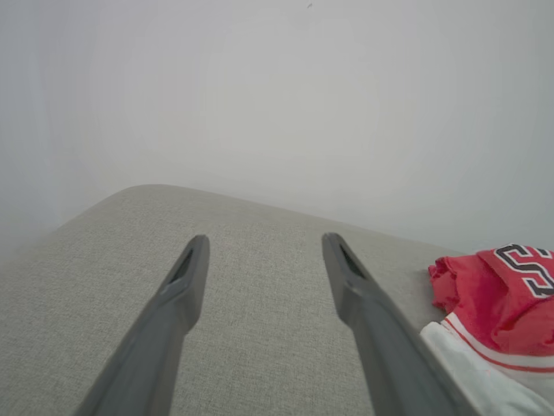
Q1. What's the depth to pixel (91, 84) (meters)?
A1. It's 0.627 m away.

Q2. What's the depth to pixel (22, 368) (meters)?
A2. It's 0.194 m away.

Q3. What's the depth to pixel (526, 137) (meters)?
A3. It's 0.584 m away.

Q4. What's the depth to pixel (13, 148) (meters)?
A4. It's 0.645 m away.

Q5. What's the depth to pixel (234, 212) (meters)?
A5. It's 0.468 m away.

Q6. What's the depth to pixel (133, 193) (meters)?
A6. It's 0.493 m away.

